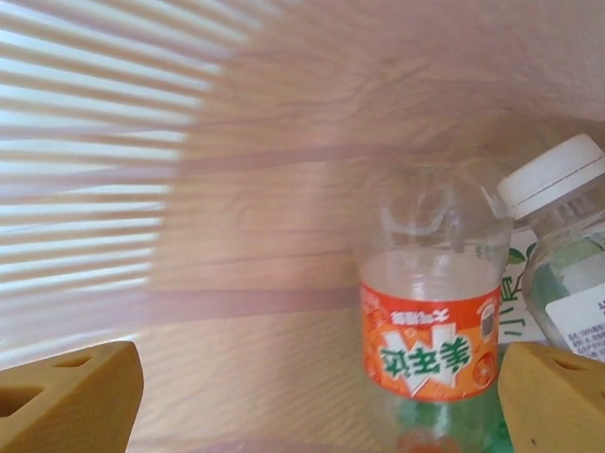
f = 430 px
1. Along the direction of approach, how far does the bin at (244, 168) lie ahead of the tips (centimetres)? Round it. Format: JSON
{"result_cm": 6}
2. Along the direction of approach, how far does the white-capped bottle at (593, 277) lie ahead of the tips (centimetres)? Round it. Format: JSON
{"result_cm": 6}
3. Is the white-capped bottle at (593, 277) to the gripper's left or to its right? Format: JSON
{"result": "right"}
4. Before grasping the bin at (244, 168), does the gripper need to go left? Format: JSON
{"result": true}
